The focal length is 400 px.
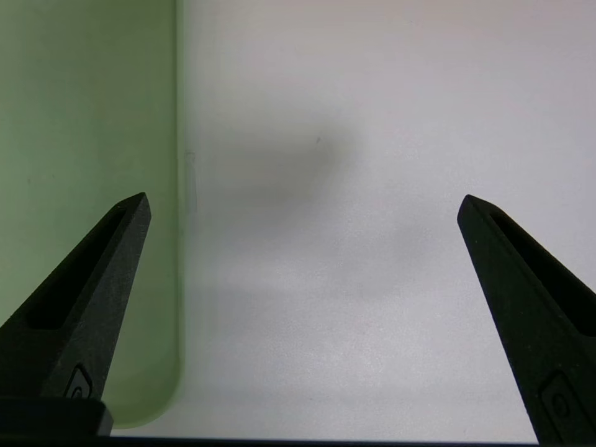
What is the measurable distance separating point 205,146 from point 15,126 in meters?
0.095

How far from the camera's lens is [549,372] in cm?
8.0

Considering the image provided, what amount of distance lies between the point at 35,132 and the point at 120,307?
0.146 m

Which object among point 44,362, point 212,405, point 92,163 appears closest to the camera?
point 44,362

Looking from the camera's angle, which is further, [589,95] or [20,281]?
[589,95]

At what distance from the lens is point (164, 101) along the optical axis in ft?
0.644

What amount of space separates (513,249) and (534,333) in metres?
0.020

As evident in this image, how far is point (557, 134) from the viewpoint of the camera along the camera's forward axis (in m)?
0.221

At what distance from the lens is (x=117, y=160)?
19.7 cm

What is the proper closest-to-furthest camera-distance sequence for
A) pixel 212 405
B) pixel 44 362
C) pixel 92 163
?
1. pixel 44 362
2. pixel 92 163
3. pixel 212 405

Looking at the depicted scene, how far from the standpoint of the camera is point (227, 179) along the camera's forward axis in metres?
0.205

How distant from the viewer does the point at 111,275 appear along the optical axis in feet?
0.288

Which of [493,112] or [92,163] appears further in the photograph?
[493,112]

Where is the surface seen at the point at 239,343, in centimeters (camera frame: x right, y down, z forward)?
(-3.2, 6.4, 21.4)

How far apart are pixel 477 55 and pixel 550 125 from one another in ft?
0.177

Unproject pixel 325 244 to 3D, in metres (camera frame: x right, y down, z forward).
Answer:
(0.014, 0.011, 0.214)

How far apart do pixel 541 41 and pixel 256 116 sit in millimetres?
151

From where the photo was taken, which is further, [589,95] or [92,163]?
[589,95]

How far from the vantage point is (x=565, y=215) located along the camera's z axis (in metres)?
0.226

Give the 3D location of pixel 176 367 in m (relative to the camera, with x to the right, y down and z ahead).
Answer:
(-0.065, 0.077, 0.210)

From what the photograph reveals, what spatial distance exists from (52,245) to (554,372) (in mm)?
211

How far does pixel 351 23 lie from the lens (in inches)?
8.03

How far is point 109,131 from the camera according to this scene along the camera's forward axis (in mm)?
195
